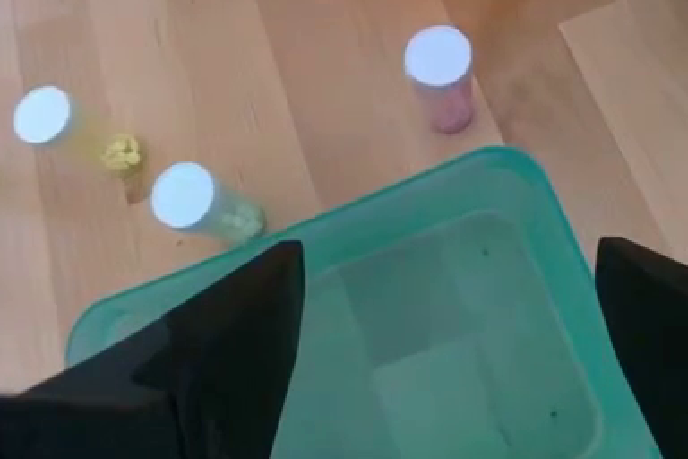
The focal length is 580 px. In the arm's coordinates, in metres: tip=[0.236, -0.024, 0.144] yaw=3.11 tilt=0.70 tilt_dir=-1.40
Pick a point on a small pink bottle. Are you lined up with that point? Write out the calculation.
Small pink bottle: pixel (439, 51)
Going straight down, the gripper lands at: (483, 323)
Error right in the image ≈ -0.011 m
Error up in the image ≈ 0.099 m
Image right, in the arm's axes = (cos(yaw), sin(yaw)) = (cos(3.11), sin(3.11)) = (-1.000, 0.032)
Image up, in the arm's axes = (-sin(yaw), cos(yaw)) = (-0.032, -1.000)
Move = error right × image right + error up × image up = -0.011 × (-1.000, 0.032) + 0.099 × (-0.032, -1.000) = (0.008, -0.099) m
New position = tip + move = (0.236, -0.024) + (0.008, -0.099) = (0.244, -0.123) m
Distance to move = √(0.008² + (-0.099)²) = 0.099 m
Lined up (within 0.02 m)? 0.099 ≥ 0.02, so no
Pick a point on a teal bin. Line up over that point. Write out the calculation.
Teal bin: pixel (459, 386)
Going straight down, the gripper lands at: (483, 323)
Error right in the image ≈ -0.011 m
Error up in the image ≈ -0.026 m
Image right, in the arm's axes = (cos(yaw), sin(yaw)) = (cos(3.11), sin(3.11)) = (-1.000, 0.032)
Image up, in the arm's axes = (-sin(yaw), cos(yaw)) = (-0.032, -1.000)
Move = error right × image right + error up × image up = -0.011 × (-1.000, 0.032) + (-0.026) × (-0.032, -1.000) = (0.012, 0.026) m
New position = tip + move = (0.236, -0.024) + (0.012, 0.026) = (0.248, 0.002) m
Distance to move = √(0.012² + 0.026²) = 0.029 m
Lined up before moving (within 0.02 m)? 0.029 ≥ 0.02, so no
